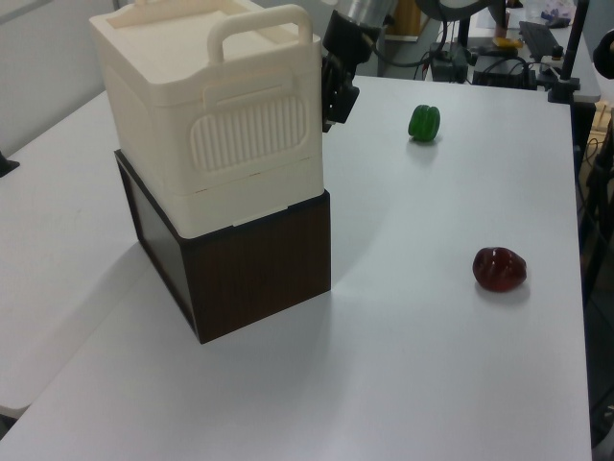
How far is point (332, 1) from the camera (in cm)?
81.4
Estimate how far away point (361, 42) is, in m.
0.826
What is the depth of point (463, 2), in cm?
69.8
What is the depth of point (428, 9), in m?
0.720
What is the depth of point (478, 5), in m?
0.706
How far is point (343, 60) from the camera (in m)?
0.848
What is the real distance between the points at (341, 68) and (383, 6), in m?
0.105
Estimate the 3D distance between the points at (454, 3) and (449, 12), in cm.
1.5
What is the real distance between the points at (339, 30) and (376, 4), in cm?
6.4
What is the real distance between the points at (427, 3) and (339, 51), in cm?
16.0
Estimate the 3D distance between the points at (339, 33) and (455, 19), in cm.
17.3
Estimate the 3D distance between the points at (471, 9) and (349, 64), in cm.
19.4
